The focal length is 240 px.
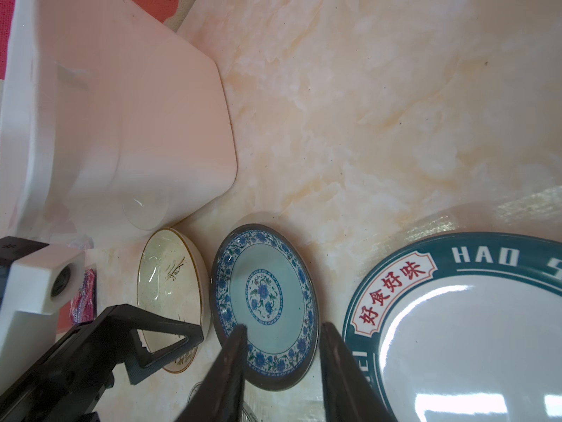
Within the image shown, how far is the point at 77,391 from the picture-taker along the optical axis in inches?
6.01

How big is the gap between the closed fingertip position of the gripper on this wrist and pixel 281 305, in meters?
0.149

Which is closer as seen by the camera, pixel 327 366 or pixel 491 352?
pixel 327 366

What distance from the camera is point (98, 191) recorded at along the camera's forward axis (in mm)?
190

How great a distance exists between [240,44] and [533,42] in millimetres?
276

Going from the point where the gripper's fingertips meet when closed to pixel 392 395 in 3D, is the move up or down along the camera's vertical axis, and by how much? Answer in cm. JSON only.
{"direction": "down", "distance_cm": 7.8}

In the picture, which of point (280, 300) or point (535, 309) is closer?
point (535, 309)

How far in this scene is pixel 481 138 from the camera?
0.499 ft

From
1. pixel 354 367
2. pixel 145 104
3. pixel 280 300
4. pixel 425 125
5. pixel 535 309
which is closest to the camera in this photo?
pixel 354 367

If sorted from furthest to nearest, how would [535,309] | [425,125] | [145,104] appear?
[145,104] > [425,125] > [535,309]

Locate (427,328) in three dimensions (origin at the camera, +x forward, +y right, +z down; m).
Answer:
(0.165, 0.101, 0.075)

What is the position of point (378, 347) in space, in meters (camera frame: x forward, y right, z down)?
(0.181, 0.074, 0.096)

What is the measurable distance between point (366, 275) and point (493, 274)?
0.241ft

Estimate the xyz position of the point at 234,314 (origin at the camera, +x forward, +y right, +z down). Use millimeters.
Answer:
(280, -54, 113)

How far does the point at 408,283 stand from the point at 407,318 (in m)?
0.024

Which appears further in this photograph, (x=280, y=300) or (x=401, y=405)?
(x=280, y=300)

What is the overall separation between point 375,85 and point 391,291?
0.152 m

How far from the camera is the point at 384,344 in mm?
180

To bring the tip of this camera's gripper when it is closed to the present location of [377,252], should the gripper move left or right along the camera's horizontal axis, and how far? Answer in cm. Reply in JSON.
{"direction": "right", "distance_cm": 7.7}

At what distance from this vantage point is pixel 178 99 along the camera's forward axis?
0.782 feet

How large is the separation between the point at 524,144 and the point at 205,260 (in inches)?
12.72

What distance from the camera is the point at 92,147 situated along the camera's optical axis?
16.4cm

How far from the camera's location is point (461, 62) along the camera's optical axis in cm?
15.9

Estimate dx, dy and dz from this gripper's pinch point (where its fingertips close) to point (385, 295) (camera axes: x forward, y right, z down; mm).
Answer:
(80, 77, 10)

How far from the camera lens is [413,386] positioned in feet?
0.558

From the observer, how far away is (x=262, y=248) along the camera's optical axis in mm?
255

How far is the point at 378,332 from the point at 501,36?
20.2cm
